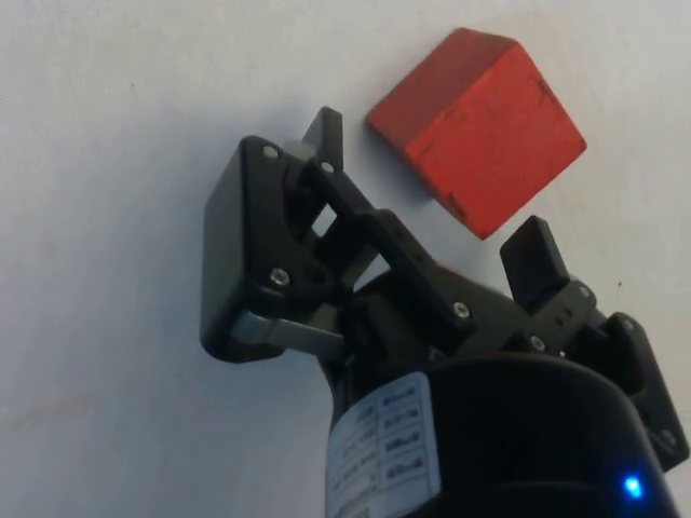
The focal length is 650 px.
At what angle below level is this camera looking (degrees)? 62
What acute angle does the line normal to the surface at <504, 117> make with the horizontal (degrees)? 89
